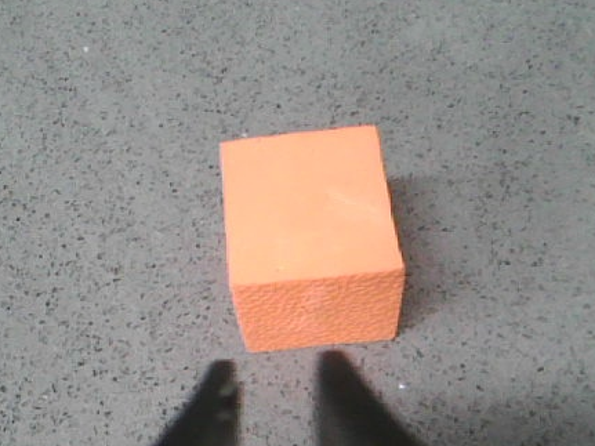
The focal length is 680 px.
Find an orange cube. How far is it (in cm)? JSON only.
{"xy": [314, 257], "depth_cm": 22.5}
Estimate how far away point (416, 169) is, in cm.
31.8
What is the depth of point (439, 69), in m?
0.351
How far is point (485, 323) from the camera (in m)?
0.273
